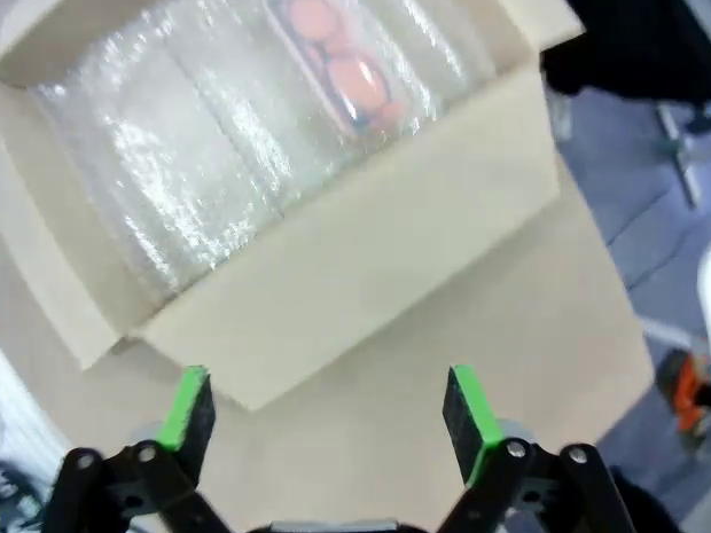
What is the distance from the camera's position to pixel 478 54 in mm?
313

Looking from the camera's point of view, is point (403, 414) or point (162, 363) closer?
point (162, 363)

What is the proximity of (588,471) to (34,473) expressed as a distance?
78.2 cm

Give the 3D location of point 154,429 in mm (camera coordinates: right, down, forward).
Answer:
(-55, 44, 98)

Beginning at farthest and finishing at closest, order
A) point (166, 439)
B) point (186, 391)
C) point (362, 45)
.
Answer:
point (362, 45), point (186, 391), point (166, 439)

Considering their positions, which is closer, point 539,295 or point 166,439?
point 166,439

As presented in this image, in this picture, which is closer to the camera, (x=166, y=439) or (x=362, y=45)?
(x=166, y=439)

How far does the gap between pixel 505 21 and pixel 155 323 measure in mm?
338

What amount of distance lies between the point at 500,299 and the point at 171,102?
13.85 inches

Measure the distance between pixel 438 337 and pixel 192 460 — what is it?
1.006 feet

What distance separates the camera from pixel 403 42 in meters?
0.328

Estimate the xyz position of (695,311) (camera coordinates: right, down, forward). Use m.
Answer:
(1.639, 0.210, 1.509)

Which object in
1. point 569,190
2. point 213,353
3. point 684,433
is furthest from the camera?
point 684,433

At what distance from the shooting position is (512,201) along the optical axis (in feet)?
1.045

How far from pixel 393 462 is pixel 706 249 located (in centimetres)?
200.0

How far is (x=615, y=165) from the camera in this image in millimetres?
1344

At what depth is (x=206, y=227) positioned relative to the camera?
1.089 ft

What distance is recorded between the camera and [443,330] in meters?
0.379

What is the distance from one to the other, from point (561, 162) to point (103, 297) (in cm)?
42.1

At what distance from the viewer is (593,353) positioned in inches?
16.14

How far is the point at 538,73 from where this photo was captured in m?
0.266

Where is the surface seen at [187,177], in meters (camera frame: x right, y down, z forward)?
(-0.141, -0.075, 0.324)

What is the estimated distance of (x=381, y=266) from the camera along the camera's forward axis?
299 millimetres
